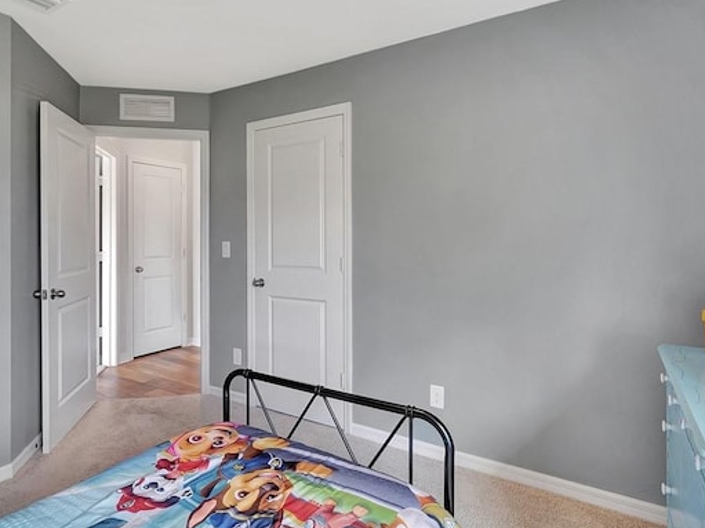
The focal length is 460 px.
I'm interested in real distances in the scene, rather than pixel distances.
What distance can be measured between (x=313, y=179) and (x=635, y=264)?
6.23 ft

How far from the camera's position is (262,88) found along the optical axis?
10.9 ft

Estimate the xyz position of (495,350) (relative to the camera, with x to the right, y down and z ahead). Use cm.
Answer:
(76, 46, 247)

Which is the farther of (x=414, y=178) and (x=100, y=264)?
(x=100, y=264)

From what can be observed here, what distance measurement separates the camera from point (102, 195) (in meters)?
4.43

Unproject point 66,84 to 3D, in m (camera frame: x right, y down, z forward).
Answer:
(-1.97, -1.24, 3.07)

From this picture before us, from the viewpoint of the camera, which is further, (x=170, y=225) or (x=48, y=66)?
(x=170, y=225)

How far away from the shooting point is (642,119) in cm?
211

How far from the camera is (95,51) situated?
2759 mm

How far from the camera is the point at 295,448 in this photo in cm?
145

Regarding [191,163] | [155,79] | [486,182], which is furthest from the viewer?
[191,163]

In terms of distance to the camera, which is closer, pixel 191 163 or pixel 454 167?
pixel 454 167

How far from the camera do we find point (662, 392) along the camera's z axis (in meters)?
2.09

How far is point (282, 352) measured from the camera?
3274 millimetres

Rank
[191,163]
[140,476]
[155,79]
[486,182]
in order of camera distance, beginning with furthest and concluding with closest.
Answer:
[191,163]
[155,79]
[486,182]
[140,476]

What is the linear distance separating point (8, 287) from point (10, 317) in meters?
0.16

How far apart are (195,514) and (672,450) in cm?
159

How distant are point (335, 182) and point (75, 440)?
2.31 m

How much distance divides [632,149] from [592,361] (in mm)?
998

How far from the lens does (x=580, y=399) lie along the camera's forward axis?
2.27 metres

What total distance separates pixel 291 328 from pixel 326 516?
7.12ft

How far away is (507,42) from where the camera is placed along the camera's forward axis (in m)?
2.42

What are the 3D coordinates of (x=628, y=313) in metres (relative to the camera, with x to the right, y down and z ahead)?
(1.26, 0.23, 2.15)
